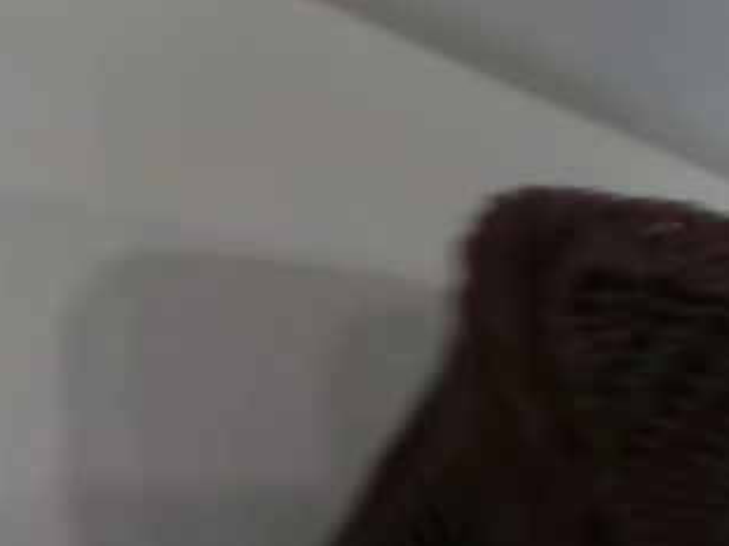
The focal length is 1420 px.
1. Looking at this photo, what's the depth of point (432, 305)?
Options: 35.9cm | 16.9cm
35.9cm
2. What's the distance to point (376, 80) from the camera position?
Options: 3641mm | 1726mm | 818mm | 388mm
388mm
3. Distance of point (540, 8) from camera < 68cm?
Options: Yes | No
Yes
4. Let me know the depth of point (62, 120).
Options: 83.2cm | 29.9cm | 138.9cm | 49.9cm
29.9cm
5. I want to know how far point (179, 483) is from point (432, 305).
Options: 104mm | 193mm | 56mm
104mm
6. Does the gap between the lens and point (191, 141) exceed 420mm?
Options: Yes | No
No
